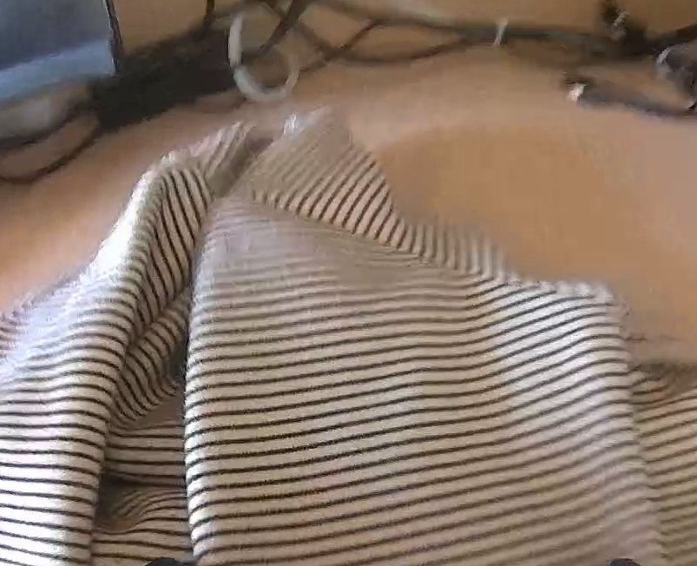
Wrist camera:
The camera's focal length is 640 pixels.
**Question:** Please report how much more distance separates the camera from the point at x=608, y=135 than from the point at x=452, y=270. Answer in mm.
**Answer:** approximately 134 mm

**Question:** Please report how much more distance separates the camera from the point at x=53, y=124 than from the point at x=437, y=270. Answer in mm.
**Answer:** approximately 272 mm

**Question:** Please report how much more distance separates the camera from the point at x=324, y=158 than from the point at x=205, y=463. Answer in mm.
**Answer:** approximately 101 mm

**Question:** Quick one: depth of the point at x=175, y=40? Answer in mm.
**Answer:** approximately 456 mm

**Question:** What distance separates the point at x=608, y=135 from the point at x=324, y=158? Answer in mm.
**Answer:** approximately 180 mm

**Question:** For the log: distance between the point at x=437, y=270 and the point at x=452, y=270? Answer in mm.
**Answer:** approximately 5 mm

**Question:** What's the as-the-crow-flies distance from the point at x=53, y=124 to the point at x=175, y=40? Answer in mm.
**Answer:** approximately 121 mm

